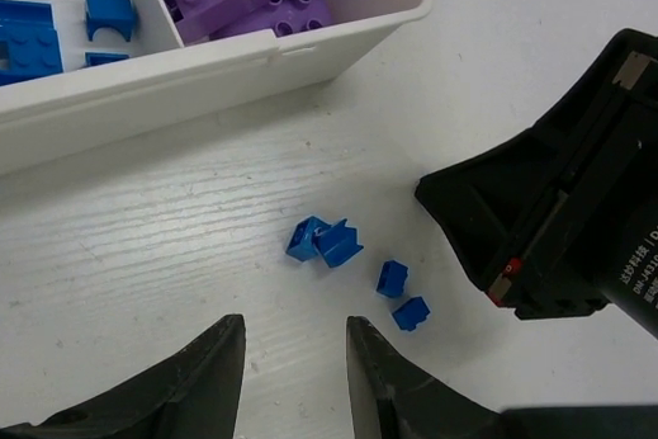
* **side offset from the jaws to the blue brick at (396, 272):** right by 0.042 meters
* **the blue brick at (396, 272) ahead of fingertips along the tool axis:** 0.070 meters
